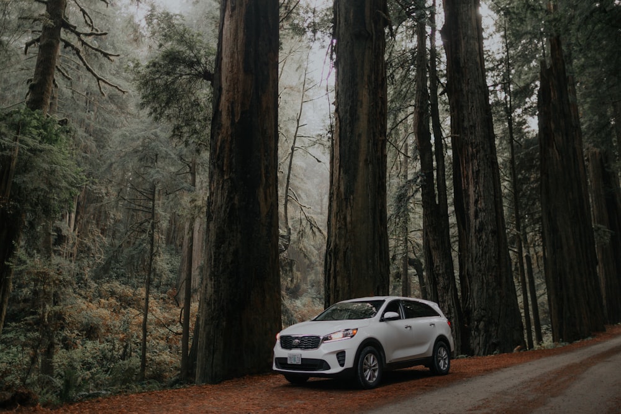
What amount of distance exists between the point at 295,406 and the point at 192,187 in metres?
15.9

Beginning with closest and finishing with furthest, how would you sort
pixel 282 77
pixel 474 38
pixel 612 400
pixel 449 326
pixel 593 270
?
pixel 612 400
pixel 449 326
pixel 474 38
pixel 593 270
pixel 282 77

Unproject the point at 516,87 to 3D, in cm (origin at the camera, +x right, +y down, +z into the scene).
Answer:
(1134, -657, 2555)

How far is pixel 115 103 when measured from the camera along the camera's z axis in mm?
31359

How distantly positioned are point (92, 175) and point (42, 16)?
47.6 feet

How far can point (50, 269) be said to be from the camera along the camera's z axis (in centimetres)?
1465

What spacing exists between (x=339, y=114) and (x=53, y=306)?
441 inches

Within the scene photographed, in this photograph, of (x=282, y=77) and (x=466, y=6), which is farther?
(x=282, y=77)

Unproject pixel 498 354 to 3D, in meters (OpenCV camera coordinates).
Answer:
(5.41, 4.24, 13.35)

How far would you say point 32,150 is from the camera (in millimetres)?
11250

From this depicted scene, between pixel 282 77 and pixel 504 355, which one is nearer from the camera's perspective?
pixel 504 355

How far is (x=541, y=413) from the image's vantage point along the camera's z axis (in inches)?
222

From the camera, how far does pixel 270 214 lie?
32.5 ft

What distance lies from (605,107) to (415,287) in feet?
78.3

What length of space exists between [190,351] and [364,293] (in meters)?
10.4

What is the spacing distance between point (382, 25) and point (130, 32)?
12424mm

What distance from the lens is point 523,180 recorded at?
82.0ft

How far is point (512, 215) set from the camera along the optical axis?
2597cm

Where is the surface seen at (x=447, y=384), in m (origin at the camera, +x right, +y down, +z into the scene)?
(2.40, 3.11, 8.12)

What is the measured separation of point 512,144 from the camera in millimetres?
20297

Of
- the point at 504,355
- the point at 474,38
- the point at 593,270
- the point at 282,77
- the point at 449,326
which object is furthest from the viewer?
the point at 282,77

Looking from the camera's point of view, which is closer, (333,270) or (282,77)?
(333,270)

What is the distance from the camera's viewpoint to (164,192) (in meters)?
22.2
